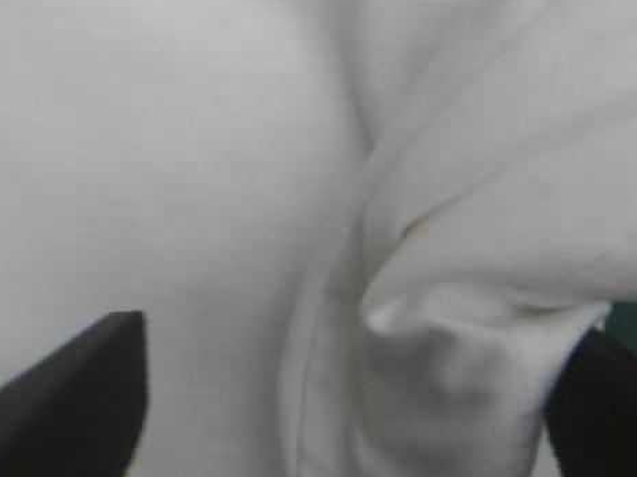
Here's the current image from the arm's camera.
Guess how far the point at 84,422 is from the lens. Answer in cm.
9.9 cm
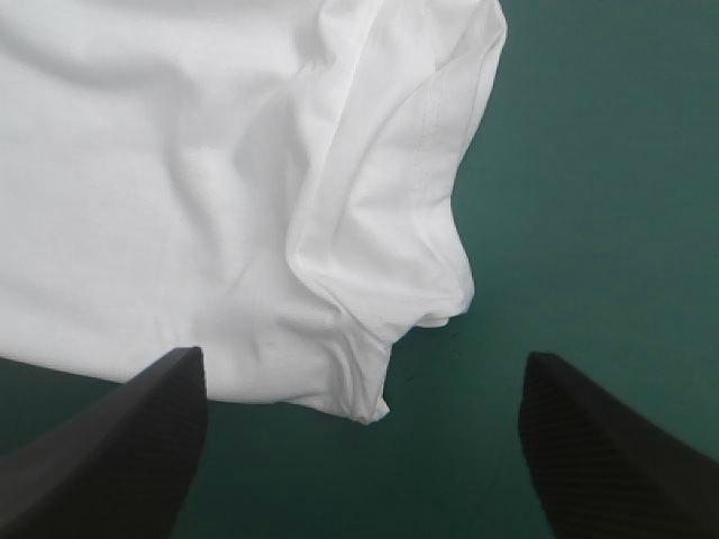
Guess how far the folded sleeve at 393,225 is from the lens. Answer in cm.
27.0 cm
